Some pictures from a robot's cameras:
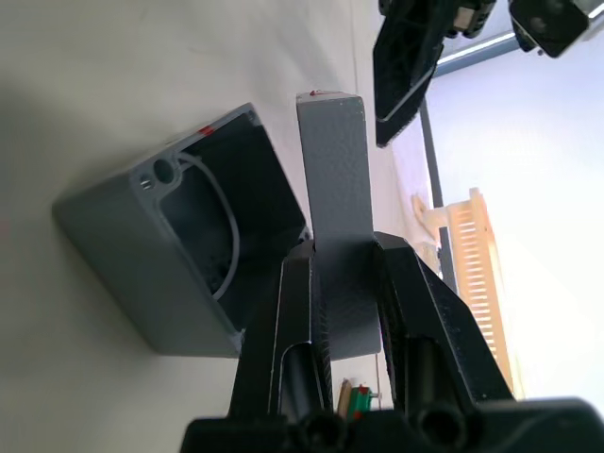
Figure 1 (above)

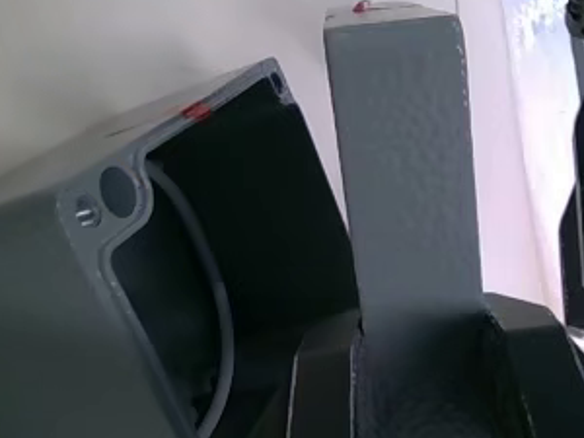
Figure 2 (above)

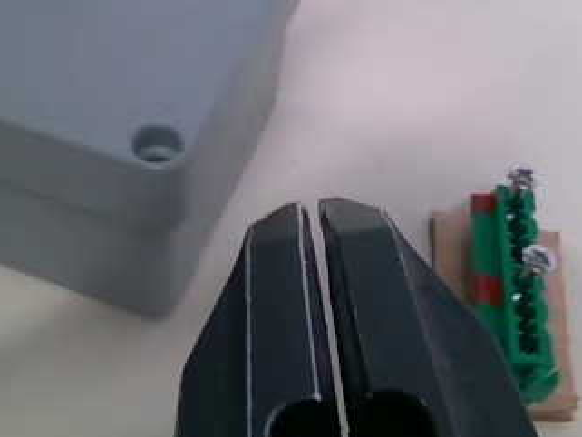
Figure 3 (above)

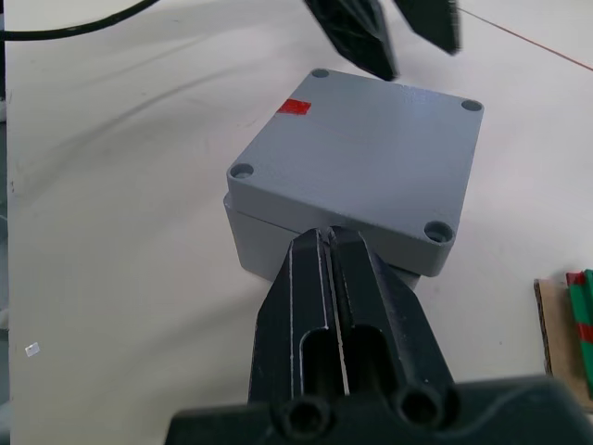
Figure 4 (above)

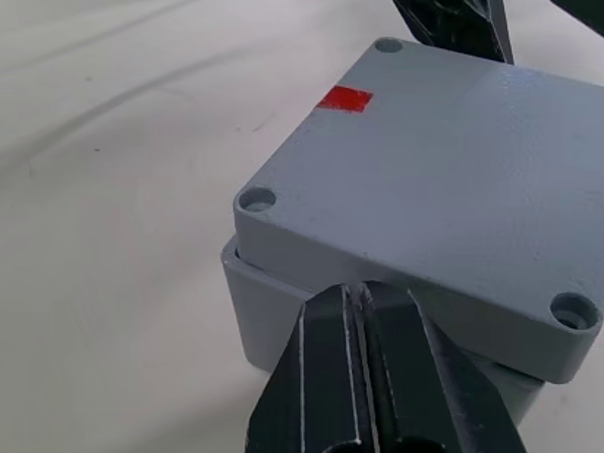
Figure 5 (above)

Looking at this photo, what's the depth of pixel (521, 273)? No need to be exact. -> Approximately 10 cm.
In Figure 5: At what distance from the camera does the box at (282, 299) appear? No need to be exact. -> Approximately 12 cm.
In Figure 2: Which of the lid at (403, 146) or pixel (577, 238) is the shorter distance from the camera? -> The lid at (403, 146).
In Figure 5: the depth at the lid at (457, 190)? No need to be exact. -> Approximately 11 cm.
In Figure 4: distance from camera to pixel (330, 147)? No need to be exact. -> Approximately 12 cm.
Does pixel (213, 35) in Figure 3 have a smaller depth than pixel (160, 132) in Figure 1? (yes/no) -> Yes.
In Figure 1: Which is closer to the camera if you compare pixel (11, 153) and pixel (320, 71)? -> Pixel (11, 153).
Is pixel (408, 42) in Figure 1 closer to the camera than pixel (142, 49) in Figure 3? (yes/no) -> No.
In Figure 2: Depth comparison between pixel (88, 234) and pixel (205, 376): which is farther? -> Pixel (205, 376).
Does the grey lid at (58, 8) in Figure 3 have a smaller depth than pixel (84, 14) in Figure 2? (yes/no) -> Yes.
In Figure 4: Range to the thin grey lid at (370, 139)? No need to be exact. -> Approximately 12 cm.
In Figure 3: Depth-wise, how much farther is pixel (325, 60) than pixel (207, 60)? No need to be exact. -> Approximately 7 cm.
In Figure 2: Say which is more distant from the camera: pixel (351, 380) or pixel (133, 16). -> Pixel (133, 16).
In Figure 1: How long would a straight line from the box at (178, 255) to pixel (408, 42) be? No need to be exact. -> Approximately 13 cm.
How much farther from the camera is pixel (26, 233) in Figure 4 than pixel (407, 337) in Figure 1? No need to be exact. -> 10 cm.
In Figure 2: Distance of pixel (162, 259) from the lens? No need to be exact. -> Approximately 17 cm.
